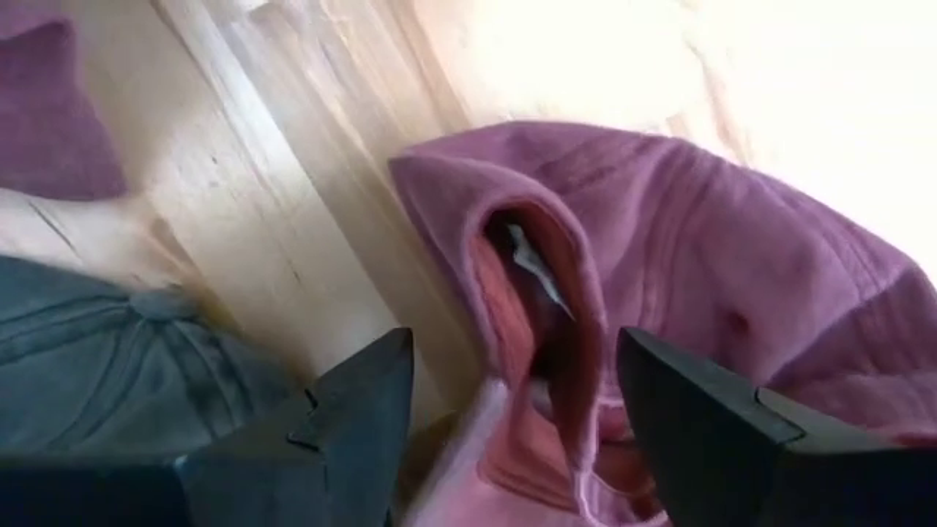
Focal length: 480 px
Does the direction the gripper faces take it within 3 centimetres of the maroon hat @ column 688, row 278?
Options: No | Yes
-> No
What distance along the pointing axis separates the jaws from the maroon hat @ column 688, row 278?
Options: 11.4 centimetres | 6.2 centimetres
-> 6.2 centimetres
